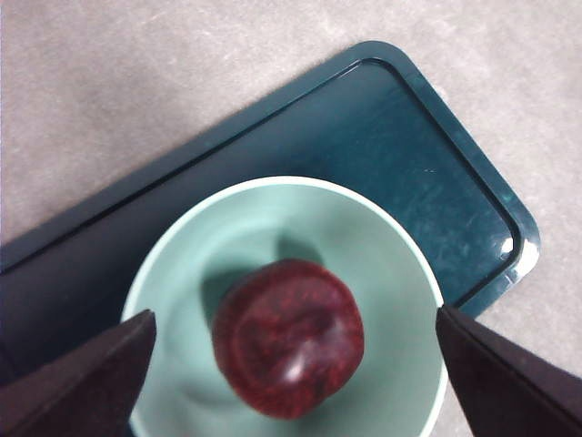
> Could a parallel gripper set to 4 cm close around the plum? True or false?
false
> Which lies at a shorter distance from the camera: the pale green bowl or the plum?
plum
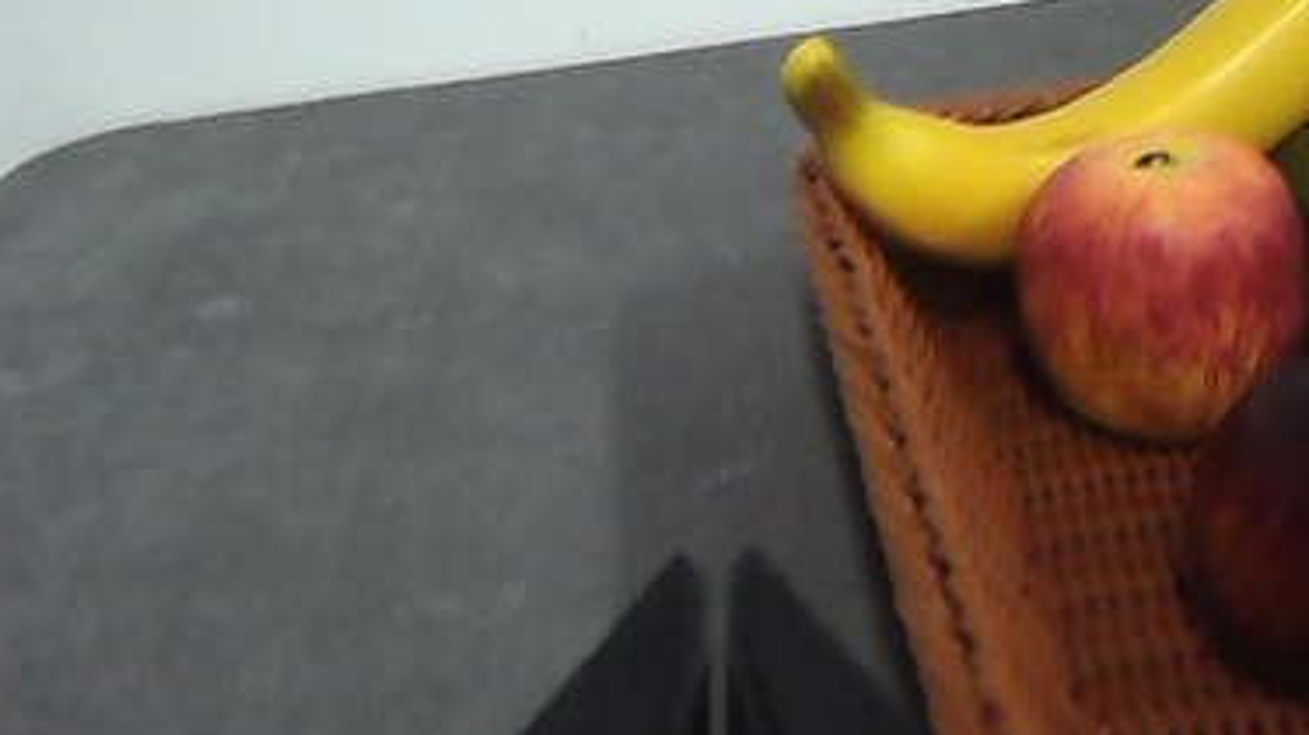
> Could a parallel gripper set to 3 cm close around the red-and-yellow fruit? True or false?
false
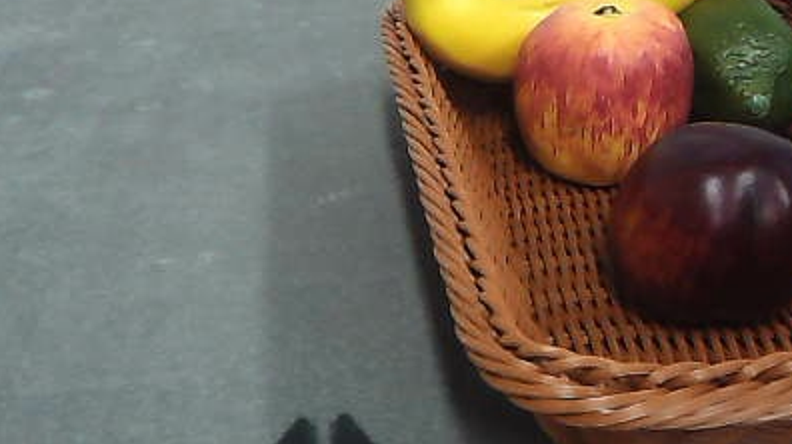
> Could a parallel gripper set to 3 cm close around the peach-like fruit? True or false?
false
